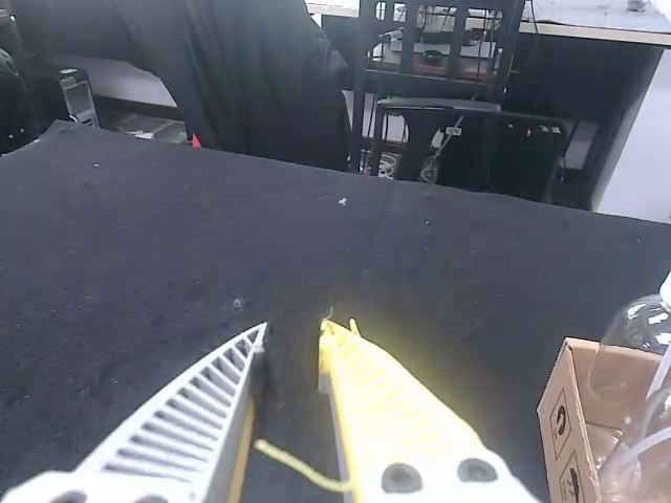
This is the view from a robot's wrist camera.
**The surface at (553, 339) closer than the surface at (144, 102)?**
Yes.

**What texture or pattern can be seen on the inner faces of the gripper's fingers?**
They have a row of parallel ribs with slots between them.

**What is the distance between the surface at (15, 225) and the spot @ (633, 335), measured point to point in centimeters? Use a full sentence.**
As the crow flies, the surface at (15, 225) to the spot @ (633, 335) is 42.1 cm.

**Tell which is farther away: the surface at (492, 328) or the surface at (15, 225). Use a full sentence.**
Seen from the camera, of the surface at (492, 328) and the surface at (15, 225) the further one is the surface at (15, 225).

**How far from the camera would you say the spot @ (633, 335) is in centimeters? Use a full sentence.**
The distance between the camera and the spot @ (633, 335) comes out to 19.9 cm.

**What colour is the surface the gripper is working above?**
The surface is black.

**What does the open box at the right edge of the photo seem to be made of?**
Brown cardboard

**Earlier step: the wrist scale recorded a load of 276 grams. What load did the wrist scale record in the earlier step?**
The wrist scale recorded a load of 276 grams.

